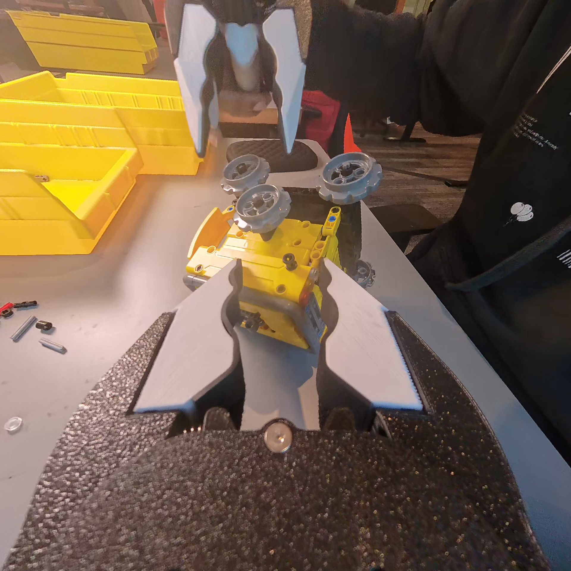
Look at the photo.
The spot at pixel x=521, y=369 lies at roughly 0.21 m from the camera.
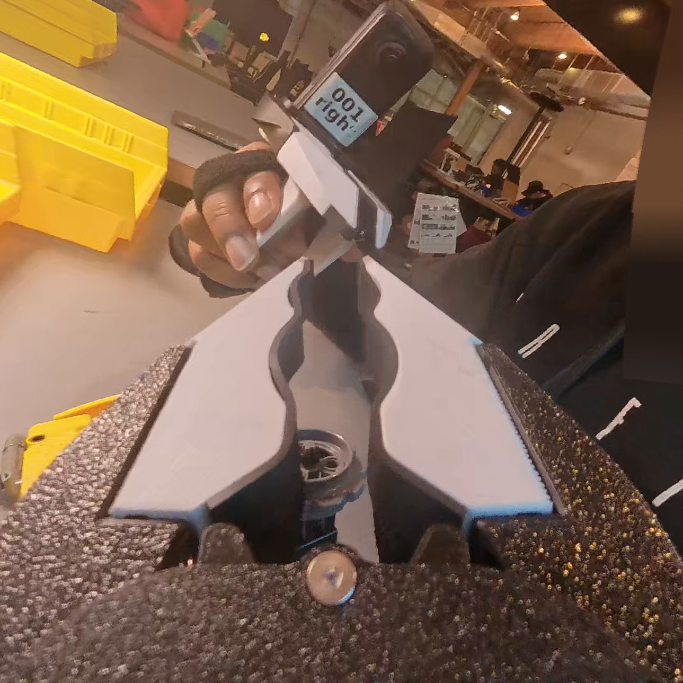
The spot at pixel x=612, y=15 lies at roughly 3.65 m from the camera.
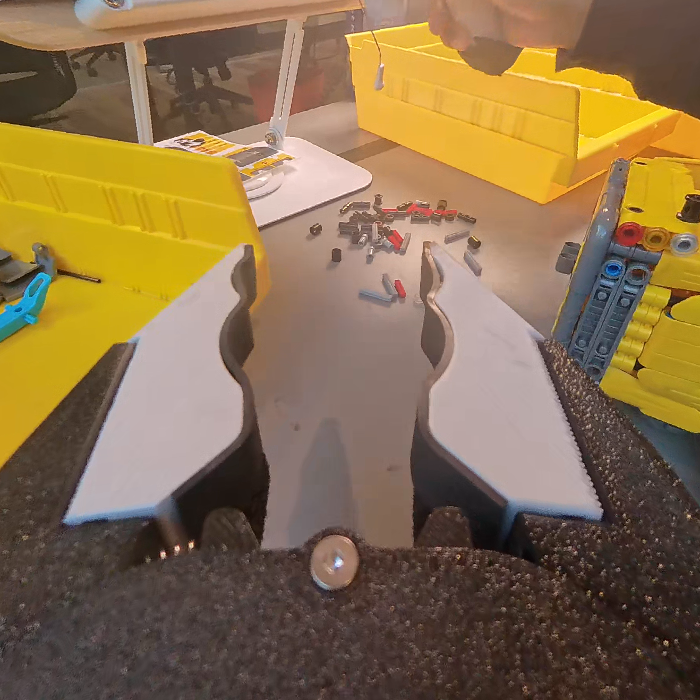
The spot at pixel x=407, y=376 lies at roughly 0.24 m from the camera.
